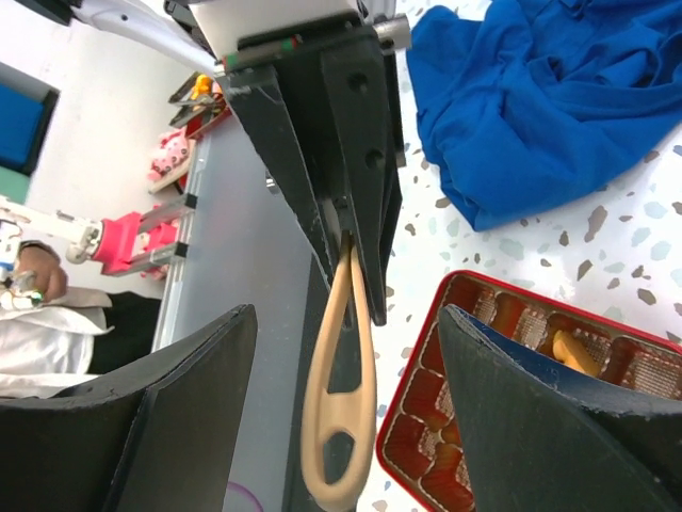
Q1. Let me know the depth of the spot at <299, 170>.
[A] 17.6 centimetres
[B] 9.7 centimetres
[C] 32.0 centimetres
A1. A

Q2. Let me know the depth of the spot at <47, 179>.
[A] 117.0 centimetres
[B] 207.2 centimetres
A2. B

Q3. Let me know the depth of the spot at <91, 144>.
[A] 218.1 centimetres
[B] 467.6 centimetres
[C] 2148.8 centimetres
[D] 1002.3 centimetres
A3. A

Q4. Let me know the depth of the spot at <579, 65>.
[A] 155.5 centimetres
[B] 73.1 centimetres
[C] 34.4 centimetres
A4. C

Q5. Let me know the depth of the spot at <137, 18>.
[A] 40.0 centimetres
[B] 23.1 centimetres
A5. A

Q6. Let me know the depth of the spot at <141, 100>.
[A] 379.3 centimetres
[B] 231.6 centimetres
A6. B

